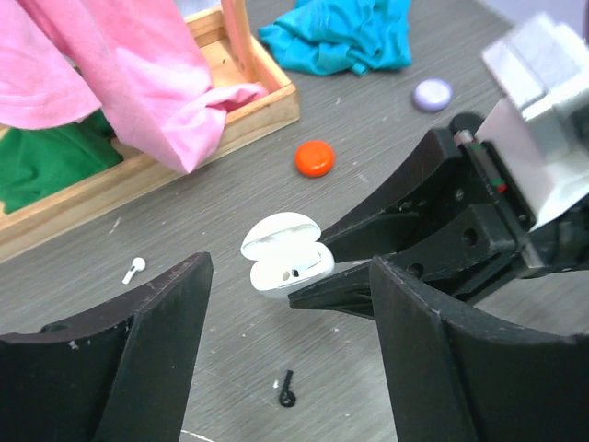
Seen from the camera, the spot at [343, 327] lies at a depth of 37 centimetres.
Of the two, the black earbud at [286, 389] and the spot at [409, 129], the one nearest the camera is the black earbud at [286, 389].
The spot at [69, 125] and the spot at [459, 282] differ in depth, and the closer of them is the spot at [459, 282].
